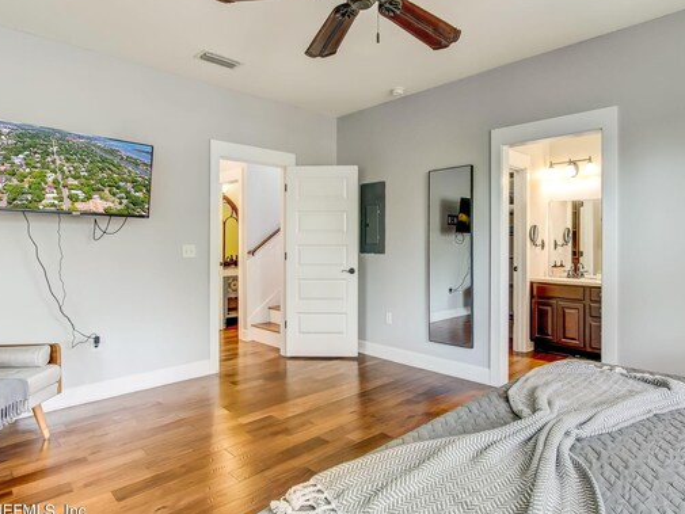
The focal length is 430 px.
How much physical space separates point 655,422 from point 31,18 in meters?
4.06

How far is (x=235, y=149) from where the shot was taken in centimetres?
419

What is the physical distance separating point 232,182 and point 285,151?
1925mm

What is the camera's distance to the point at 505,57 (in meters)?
3.29

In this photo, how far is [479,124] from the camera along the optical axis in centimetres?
367

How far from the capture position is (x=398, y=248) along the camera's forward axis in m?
4.42

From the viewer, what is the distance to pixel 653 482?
1037 mm

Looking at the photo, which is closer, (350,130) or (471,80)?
(471,80)

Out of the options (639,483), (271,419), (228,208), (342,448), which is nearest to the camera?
(639,483)

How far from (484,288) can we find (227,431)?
230 cm

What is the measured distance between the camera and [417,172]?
4.21m

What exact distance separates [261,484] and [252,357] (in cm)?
255

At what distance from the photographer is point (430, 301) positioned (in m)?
4.13

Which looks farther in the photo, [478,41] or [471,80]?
[471,80]

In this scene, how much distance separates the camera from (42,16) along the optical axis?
291cm

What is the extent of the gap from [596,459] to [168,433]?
8.29ft

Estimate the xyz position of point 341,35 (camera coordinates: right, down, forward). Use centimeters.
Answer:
(0, -110, 212)

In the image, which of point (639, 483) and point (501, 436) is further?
point (501, 436)

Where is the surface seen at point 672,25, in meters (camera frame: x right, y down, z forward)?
(2.12, -1.49, 2.59)

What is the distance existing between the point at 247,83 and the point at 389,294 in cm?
248

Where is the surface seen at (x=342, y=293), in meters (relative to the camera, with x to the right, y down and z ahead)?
(0.01, 0.39, 4.62)

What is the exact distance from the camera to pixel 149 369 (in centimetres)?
373

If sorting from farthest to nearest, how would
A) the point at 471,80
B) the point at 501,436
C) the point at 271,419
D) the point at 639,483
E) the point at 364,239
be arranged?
the point at 364,239, the point at 471,80, the point at 271,419, the point at 501,436, the point at 639,483
